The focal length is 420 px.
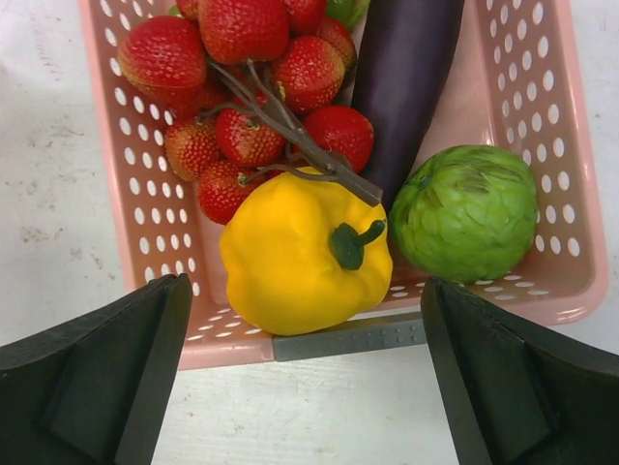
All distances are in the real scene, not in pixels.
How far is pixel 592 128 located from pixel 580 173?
0.102 m

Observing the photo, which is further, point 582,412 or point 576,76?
point 576,76

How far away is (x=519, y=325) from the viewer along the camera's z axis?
0.094 meters

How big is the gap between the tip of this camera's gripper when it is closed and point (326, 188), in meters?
0.049

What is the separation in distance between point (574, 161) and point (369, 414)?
187 mm

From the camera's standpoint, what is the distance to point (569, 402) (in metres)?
0.065

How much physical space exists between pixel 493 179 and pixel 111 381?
165mm

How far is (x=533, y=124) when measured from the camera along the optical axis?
0.200 m

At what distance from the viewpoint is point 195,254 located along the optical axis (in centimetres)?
25.9

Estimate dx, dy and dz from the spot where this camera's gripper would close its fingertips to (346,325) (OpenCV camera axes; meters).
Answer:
(0.018, 0.024, 0.038)

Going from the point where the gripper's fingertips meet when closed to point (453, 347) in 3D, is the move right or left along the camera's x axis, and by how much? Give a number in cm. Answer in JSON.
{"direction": "right", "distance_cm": 4.2}

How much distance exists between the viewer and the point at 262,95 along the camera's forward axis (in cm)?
18.2

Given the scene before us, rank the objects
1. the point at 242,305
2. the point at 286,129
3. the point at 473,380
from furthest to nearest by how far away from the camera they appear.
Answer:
1. the point at 242,305
2. the point at 286,129
3. the point at 473,380

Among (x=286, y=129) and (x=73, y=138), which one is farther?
(x=73, y=138)

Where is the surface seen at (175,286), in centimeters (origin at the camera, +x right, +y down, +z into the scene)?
(-4.2, 1.7, 13.3)

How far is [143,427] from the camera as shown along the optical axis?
109 mm

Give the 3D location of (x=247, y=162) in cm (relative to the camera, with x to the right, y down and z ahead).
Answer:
(-3.0, -3.4, 20.5)

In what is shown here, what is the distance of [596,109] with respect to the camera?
0.243 meters

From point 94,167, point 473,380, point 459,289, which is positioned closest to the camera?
point 473,380

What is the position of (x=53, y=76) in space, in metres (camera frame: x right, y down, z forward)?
(-0.175, -0.107, 0.286)

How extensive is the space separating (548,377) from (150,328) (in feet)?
0.308

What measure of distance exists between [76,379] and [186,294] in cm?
6.8

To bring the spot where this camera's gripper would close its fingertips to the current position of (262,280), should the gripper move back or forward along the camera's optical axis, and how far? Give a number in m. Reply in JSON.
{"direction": "forward", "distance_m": 0.026}

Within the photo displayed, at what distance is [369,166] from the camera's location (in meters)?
0.219

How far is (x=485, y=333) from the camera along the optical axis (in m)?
0.096

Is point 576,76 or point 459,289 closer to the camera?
point 459,289

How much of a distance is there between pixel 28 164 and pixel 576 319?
0.338 meters
